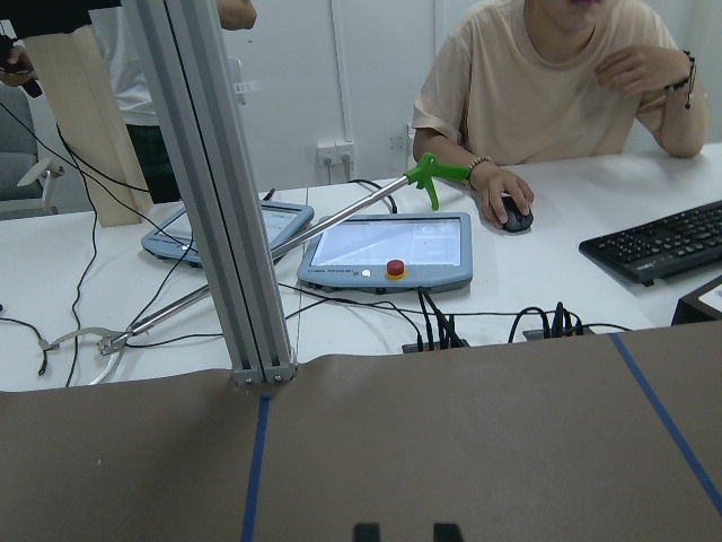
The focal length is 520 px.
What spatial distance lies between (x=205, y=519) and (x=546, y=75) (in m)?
1.04

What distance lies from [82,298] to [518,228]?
816mm

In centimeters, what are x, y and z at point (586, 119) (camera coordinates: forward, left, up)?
(117.1, -50.6, 33.8)

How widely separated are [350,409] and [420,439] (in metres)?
0.08

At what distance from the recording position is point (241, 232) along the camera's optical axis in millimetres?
479

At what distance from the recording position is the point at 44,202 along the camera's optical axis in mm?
1926

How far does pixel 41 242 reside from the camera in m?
1.14

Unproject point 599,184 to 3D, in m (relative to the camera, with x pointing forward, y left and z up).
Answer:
(1.122, -0.514, 0.182)

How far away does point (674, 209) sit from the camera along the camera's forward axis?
1.01 m

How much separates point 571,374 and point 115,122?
0.99 metres

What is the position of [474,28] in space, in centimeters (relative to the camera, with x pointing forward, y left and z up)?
(110.9, -24.1, 51.3)

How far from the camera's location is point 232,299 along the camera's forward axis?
0.52 metres

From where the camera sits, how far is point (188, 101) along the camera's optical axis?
16.38 inches

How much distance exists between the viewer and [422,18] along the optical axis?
2.17 metres

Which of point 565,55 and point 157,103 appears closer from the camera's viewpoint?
point 157,103

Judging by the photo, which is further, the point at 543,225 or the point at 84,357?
the point at 543,225

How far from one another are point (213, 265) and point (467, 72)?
0.86 m

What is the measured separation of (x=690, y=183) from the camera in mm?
1089

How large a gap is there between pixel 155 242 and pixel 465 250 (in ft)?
1.99

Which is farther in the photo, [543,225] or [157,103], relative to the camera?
[543,225]

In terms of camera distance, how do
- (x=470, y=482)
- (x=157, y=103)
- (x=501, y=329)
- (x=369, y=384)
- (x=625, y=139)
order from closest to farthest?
(x=157, y=103)
(x=470, y=482)
(x=369, y=384)
(x=501, y=329)
(x=625, y=139)

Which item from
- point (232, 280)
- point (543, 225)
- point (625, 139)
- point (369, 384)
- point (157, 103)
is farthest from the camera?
point (625, 139)

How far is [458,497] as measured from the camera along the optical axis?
1.498ft
